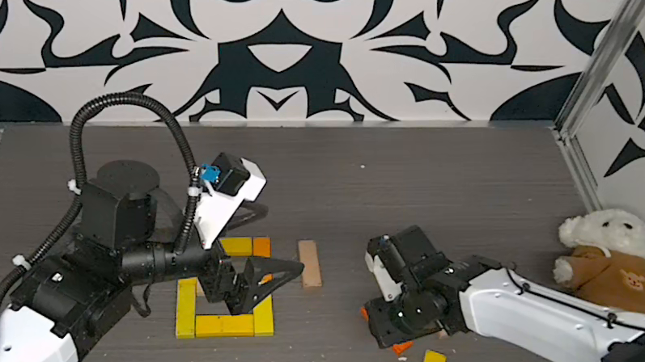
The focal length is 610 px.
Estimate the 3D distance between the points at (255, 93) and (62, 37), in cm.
37.7
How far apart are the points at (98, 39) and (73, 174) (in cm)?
66.2
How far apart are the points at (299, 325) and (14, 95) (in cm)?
71.7
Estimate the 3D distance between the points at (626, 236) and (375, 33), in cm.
53.2
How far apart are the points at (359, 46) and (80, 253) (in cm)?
75.3
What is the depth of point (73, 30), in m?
1.107
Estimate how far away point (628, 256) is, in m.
0.951
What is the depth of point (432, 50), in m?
1.153
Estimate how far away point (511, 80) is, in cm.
120.0
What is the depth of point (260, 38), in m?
1.122
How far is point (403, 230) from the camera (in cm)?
75.1
